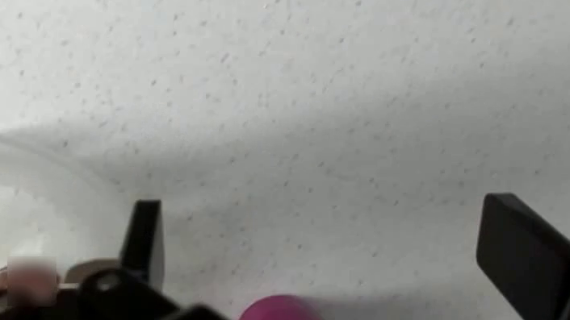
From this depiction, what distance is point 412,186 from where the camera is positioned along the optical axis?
39.1cm

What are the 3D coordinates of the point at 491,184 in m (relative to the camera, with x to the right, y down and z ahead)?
(0.132, 0.016, 0.405)

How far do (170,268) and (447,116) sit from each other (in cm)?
19.7

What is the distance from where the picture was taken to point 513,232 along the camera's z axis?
152 mm

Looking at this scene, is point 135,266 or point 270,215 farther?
point 270,215

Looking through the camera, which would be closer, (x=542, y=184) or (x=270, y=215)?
(x=270, y=215)

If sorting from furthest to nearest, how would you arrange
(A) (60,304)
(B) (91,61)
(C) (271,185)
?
(C) (271,185)
(B) (91,61)
(A) (60,304)

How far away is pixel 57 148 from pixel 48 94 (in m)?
0.032

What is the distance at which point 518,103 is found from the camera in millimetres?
397

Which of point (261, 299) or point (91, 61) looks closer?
point (91, 61)

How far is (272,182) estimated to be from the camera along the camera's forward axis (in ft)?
1.202

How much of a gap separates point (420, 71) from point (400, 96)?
1.9 centimetres

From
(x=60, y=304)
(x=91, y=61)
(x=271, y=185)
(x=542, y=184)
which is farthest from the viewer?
(x=542, y=184)

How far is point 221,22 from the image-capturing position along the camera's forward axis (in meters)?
0.339

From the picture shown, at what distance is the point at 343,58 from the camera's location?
0.362 meters

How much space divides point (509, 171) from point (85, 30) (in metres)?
0.281

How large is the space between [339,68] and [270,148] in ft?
0.209

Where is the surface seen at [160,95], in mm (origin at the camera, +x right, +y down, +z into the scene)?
(-73, -38, 338)

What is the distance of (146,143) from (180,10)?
0.080 m

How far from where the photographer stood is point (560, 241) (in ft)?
0.457

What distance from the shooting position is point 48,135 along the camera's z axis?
1.070ft

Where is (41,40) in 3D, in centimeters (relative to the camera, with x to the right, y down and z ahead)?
(-13.5, -6.7, 31.5)

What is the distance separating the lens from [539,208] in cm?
41.8
